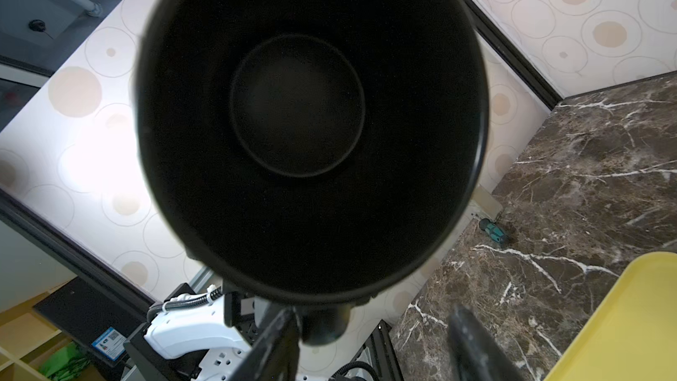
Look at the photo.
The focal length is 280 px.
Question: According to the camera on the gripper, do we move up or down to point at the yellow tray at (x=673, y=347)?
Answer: Down.

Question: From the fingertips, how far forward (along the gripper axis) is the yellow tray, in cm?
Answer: About 10.0 centimetres.

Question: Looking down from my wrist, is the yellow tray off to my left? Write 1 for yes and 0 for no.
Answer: 0

